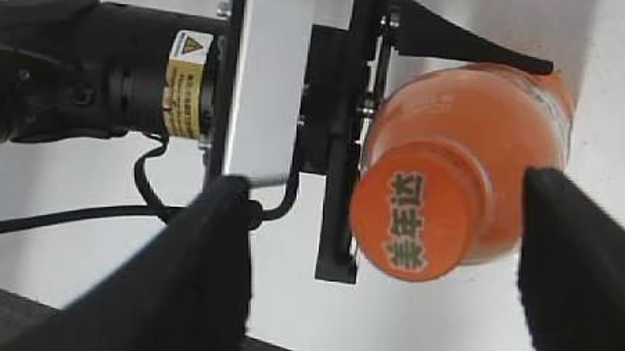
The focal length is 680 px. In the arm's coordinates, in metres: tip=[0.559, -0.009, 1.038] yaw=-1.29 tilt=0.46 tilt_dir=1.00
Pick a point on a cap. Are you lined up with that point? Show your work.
Cap: at (413, 217)
Where the gripper would land: (423, 186)
Error right in the image ~ -0.003 m
Error up in the image ~ -0.006 m
Image right, in the arm's axes = (cos(yaw), sin(yaw)) = (cos(-1.29), sin(-1.29)) = (0.277, -0.961)
Image up, in the arm's axes = (-sin(yaw), cos(yaw)) = (0.961, 0.277)
Move = error right * image right + error up * image up = -0.003 * (0.277, -0.961) + (-0.006) * (0.961, 0.277) = (-0.007, 0.001) m
Target = tip + move = (0.559, -0.009) + (-0.007, 0.001) = (0.552, -0.008) m
Length of the move = sqrt((-0.007)**2 + 0.001**2) = 0.007 m
Lined up (within 0.02 m)? 0.007 < 0.02, so yes
